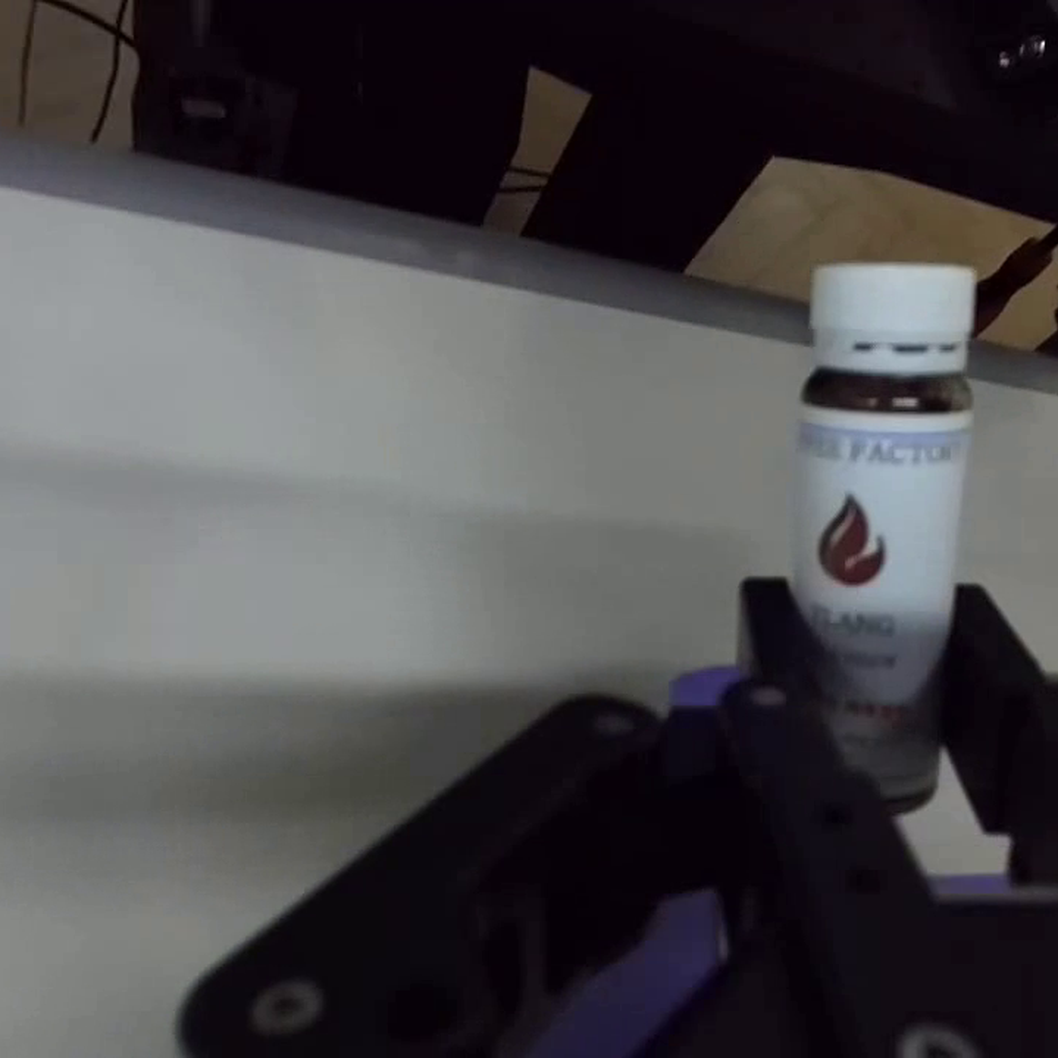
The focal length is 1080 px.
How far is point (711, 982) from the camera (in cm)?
8.8
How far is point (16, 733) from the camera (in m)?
0.249
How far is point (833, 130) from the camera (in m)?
0.476
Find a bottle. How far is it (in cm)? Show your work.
Position in the image: (894, 310)
Edges: (794, 530), (958, 541)
Apparent span = sqrt((958 - 794)**2 + (541 - 530)**2) = 164 px
Physical span ~ 2.3 cm
Depth = focal length * physical span / apparent span = 1080 * 2.3 / 164 = 15.1 cm
